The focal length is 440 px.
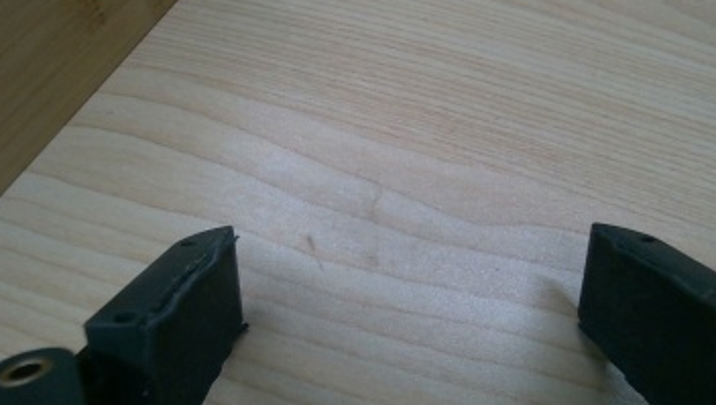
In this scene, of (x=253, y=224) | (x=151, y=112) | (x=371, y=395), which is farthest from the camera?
(x=151, y=112)

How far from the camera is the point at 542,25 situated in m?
0.151

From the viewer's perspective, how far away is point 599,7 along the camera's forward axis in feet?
0.512

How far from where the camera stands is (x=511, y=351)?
95 millimetres

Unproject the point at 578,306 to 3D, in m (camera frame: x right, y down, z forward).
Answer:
(0.051, 0.024, 0.098)

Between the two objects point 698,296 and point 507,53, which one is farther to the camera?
point 507,53

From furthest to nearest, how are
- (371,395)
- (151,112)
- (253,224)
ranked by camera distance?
1. (151,112)
2. (253,224)
3. (371,395)

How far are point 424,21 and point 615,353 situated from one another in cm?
12.0

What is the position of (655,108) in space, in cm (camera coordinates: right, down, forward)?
(9.0, -2.8, 13.1)

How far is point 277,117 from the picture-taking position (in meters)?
0.133

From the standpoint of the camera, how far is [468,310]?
3.95 inches

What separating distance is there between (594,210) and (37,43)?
153 millimetres

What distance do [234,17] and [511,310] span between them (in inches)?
5.19

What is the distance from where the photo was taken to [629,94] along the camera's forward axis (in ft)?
0.439

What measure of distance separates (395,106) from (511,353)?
7.6cm

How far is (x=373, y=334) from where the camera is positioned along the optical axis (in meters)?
0.098

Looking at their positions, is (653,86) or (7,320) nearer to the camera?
(7,320)

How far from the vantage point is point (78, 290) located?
10.6 centimetres

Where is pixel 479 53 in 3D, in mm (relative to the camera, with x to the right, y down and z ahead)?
(40, -48, 145)

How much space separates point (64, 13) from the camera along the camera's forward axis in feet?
0.409

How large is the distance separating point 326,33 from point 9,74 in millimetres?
89

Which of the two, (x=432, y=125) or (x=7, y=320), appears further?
(x=432, y=125)

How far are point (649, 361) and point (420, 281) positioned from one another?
4.9cm
